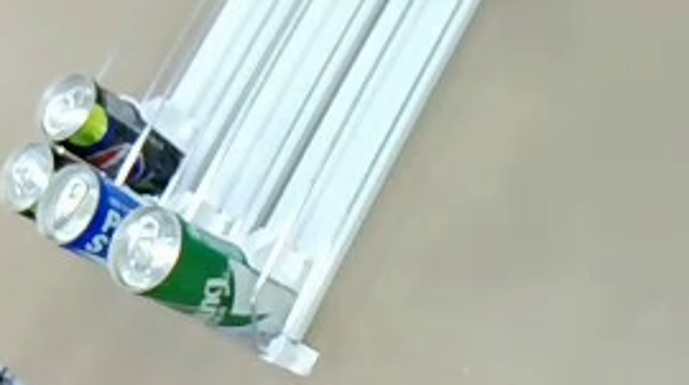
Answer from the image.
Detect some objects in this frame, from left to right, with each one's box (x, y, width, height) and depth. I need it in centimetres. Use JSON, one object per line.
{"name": "blue soda can", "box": [36, 163, 104, 100], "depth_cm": 53.0}
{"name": "black soda can", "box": [38, 74, 146, 122], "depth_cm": 58.3}
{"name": "green soda can", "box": [107, 204, 186, 125], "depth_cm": 49.6}

